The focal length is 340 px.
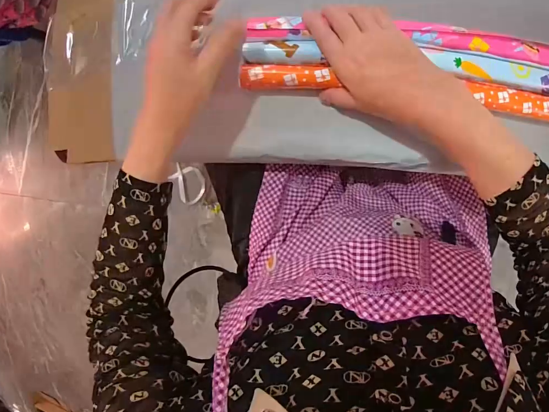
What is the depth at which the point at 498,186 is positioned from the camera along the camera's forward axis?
0.254 metres

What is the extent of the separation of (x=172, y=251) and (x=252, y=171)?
0.615m

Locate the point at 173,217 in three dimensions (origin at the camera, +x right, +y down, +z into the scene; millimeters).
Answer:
(-292, 33, 943)

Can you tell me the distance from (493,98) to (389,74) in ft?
0.435

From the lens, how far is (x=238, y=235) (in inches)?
18.62

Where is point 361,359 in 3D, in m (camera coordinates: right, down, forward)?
(0.054, 0.101, 0.200)

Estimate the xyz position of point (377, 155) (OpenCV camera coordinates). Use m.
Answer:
(0.110, -0.055, 0.349)

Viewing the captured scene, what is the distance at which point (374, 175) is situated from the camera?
1.694 ft

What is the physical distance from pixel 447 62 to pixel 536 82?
0.370 ft

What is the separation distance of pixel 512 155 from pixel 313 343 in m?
0.231

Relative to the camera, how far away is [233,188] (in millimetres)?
459

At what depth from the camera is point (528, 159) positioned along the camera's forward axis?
0.778 feet

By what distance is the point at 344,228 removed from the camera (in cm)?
40.4

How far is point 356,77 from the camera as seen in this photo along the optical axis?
0.882 feet

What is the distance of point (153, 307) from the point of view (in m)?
0.321

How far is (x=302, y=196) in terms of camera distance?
45.0 cm

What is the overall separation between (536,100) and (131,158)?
1.374ft

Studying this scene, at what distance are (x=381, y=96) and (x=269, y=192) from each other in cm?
21.7

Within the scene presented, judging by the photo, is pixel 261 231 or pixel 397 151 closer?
pixel 397 151
